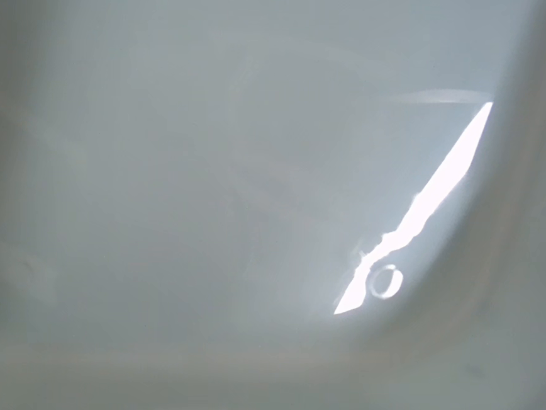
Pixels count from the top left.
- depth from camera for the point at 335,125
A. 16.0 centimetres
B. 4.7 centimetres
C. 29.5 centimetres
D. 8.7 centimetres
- D.
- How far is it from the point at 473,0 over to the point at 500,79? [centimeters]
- 1.4 centimetres
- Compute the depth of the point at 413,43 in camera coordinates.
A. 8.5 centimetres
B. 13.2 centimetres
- A.
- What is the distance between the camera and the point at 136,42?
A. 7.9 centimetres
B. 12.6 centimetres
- A.
